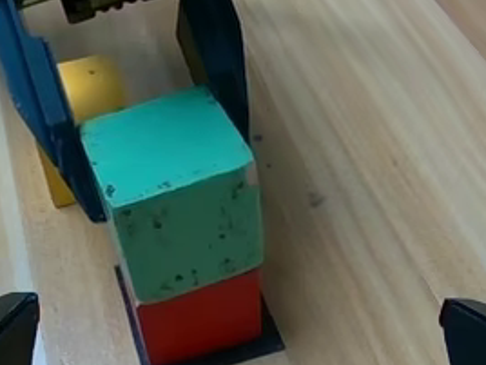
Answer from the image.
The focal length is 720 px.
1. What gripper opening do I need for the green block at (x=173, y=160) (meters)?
0.041 meters
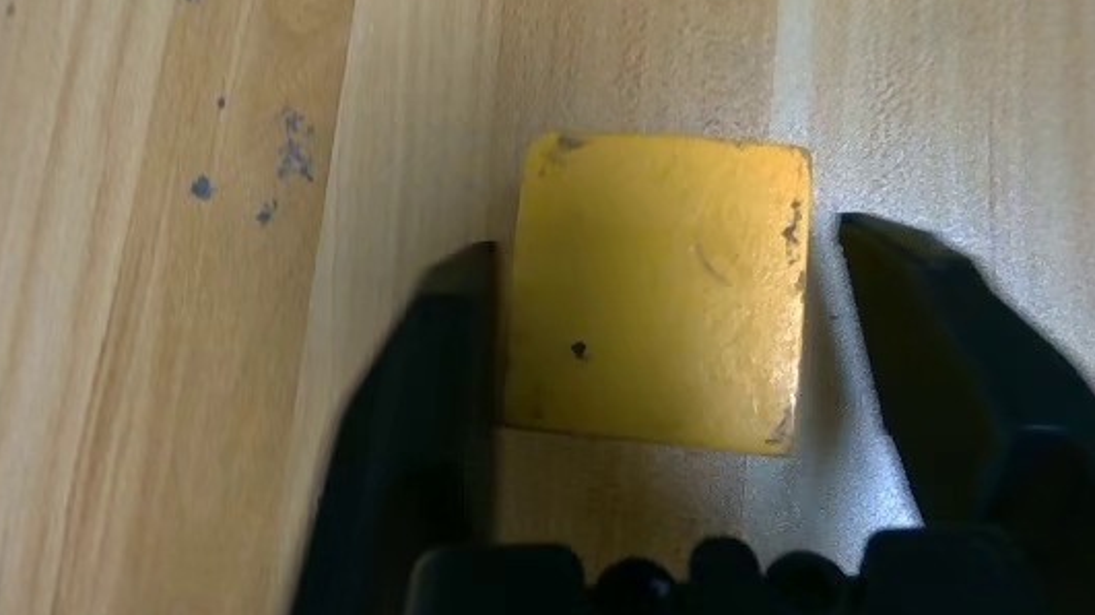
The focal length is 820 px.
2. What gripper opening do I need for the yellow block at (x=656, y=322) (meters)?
0.038 meters
